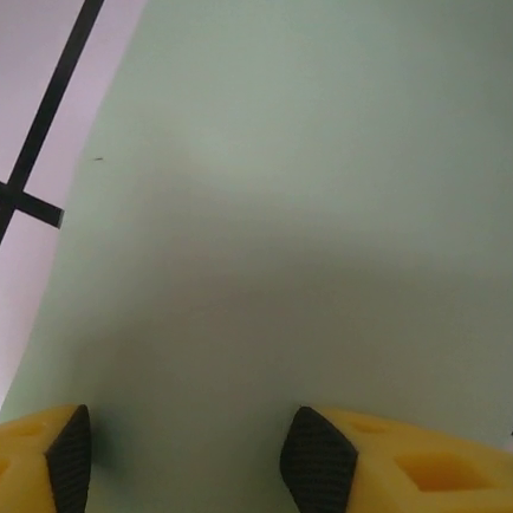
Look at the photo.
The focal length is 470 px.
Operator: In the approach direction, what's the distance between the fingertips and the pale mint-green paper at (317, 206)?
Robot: 1.2 cm.
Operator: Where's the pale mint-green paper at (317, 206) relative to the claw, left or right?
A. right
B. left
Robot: A
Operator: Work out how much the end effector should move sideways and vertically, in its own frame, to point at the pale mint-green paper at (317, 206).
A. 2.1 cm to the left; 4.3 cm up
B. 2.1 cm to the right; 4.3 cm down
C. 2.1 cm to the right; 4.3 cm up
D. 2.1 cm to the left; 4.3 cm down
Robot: C
